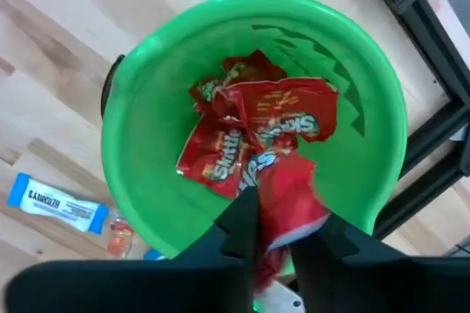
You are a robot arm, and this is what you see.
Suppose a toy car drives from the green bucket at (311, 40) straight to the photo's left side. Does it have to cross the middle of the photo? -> yes
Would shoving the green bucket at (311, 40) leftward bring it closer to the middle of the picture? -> yes
